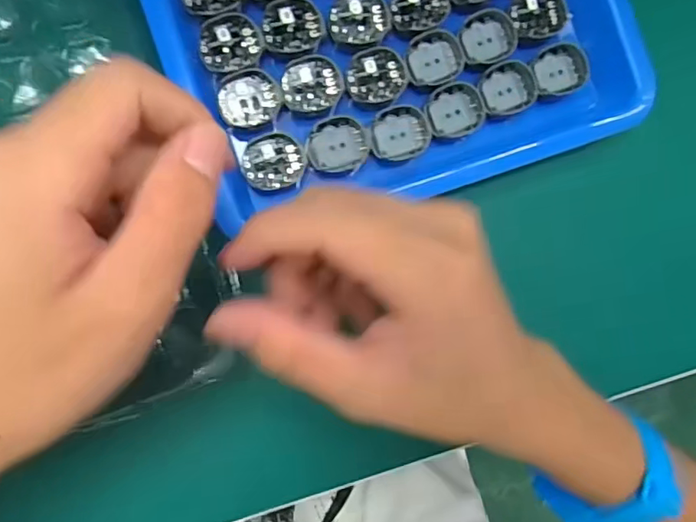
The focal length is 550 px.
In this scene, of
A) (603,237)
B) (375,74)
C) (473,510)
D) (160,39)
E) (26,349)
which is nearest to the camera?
(26,349)

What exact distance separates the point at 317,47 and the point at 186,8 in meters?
0.06

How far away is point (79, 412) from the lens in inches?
5.73

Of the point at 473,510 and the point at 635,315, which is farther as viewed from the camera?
the point at 635,315

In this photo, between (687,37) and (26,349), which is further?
(687,37)

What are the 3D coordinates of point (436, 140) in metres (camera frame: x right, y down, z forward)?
(0.043, -0.059, 0.268)

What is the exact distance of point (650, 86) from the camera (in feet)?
0.86

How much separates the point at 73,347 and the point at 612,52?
0.27 m

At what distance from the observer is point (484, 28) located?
0.886 feet

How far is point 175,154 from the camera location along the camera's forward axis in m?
0.14

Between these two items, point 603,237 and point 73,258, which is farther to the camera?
point 603,237

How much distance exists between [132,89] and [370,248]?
0.07m

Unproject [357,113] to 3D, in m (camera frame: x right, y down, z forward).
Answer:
(0.004, -0.069, 0.258)

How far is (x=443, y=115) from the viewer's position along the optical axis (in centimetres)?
26.5

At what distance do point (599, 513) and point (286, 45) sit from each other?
243 millimetres

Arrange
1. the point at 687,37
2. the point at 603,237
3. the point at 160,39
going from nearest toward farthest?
the point at 160,39, the point at 687,37, the point at 603,237

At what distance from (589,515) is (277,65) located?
0.778ft

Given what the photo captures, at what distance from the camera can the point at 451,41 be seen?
266 mm

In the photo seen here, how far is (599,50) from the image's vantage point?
273mm

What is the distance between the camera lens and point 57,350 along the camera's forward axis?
0.13m

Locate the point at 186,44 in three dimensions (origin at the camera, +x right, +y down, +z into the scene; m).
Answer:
(-0.071, -0.095, 0.243)

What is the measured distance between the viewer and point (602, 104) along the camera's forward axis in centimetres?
27.6

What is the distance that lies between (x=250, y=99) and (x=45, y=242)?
142 millimetres
